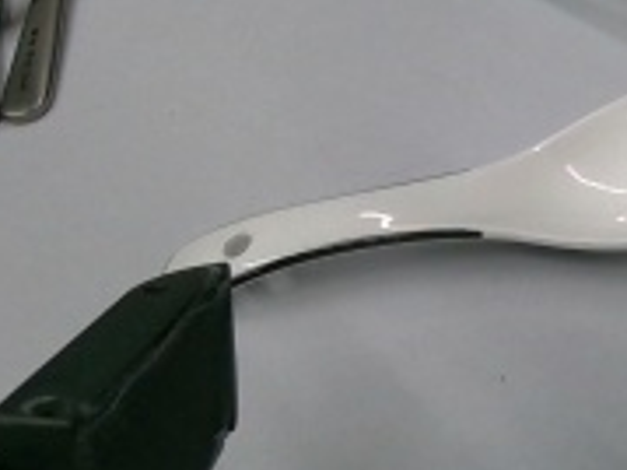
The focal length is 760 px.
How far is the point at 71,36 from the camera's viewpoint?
24.6 cm

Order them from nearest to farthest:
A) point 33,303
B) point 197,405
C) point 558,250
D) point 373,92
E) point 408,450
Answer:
1. point 197,405
2. point 408,450
3. point 558,250
4. point 33,303
5. point 373,92

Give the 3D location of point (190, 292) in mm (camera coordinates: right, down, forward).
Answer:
(-13, 6, 87)

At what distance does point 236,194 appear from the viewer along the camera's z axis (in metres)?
0.185

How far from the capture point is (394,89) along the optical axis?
0.648 ft

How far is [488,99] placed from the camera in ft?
0.613

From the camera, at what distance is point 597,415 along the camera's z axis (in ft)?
0.417

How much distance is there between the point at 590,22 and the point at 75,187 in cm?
14.0

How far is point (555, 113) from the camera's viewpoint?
0.585 feet

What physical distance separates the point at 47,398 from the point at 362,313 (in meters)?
0.092

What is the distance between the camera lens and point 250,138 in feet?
0.647

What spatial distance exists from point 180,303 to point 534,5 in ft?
0.537

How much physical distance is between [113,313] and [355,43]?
0.148m

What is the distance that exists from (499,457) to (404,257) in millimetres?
49

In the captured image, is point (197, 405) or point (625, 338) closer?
point (197, 405)

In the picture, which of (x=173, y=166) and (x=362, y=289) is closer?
(x=362, y=289)

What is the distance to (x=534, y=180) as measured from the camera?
15.2 centimetres

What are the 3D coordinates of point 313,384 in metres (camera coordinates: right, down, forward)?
(0.001, 0.028, 0.146)

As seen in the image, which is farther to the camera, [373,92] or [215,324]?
[373,92]

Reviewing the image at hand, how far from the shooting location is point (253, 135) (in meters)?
0.198

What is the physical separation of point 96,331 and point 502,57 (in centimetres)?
14.9

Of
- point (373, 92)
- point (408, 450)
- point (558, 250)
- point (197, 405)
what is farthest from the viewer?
point (373, 92)

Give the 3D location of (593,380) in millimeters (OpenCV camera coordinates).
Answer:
(51, 26, 131)
